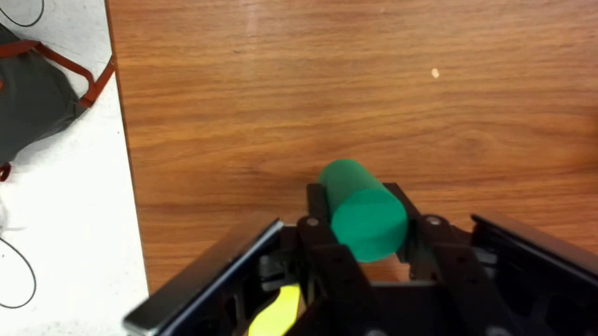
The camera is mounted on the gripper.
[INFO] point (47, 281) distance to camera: 1078 mm.
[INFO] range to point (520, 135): 210 mm.
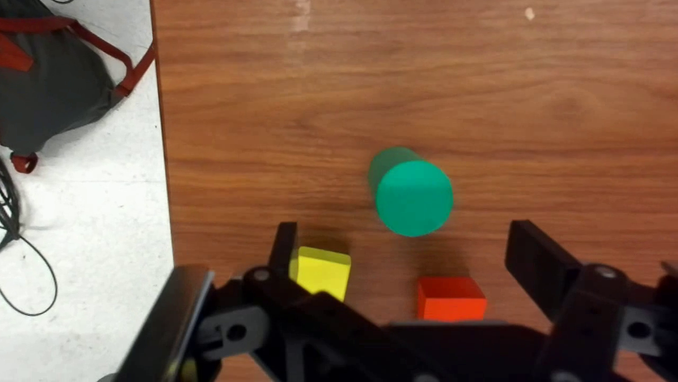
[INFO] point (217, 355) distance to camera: 113 mm.
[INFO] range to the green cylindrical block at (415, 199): 153 mm.
